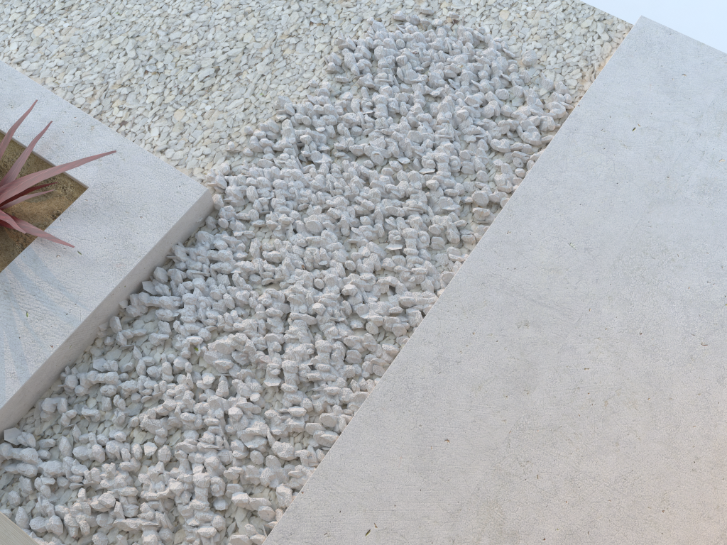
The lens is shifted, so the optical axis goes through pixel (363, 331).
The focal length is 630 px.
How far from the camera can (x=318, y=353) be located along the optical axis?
76.6 inches

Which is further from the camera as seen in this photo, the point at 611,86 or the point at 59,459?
the point at 611,86

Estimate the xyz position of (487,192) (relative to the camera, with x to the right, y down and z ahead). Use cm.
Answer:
(43, -48, 216)

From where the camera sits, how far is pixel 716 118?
2.27 m

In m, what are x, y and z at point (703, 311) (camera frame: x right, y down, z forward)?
(1.07, -0.06, 1.97)

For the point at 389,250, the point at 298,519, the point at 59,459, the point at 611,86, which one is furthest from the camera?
the point at 611,86

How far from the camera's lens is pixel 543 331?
6.39 ft

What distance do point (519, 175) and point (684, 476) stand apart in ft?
3.67

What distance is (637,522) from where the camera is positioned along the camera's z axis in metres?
1.73

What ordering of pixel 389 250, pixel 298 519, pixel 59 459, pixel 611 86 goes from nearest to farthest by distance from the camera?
1. pixel 298 519
2. pixel 59 459
3. pixel 389 250
4. pixel 611 86

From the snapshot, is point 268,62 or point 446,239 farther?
point 268,62

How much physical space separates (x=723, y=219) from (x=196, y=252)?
1.76 m

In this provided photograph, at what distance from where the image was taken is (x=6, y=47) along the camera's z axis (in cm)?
247

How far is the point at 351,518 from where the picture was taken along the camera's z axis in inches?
68.2

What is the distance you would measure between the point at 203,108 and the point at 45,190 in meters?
0.64

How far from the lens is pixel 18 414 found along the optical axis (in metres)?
1.87

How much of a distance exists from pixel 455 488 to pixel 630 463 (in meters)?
0.51

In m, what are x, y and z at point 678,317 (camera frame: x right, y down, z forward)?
(0.99, -0.04, 1.96)

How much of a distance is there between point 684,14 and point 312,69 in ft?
7.57

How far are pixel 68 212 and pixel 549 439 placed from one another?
167 cm

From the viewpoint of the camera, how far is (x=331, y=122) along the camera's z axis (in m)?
2.29

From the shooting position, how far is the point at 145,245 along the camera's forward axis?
78.6 inches

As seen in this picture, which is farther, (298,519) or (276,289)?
(276,289)
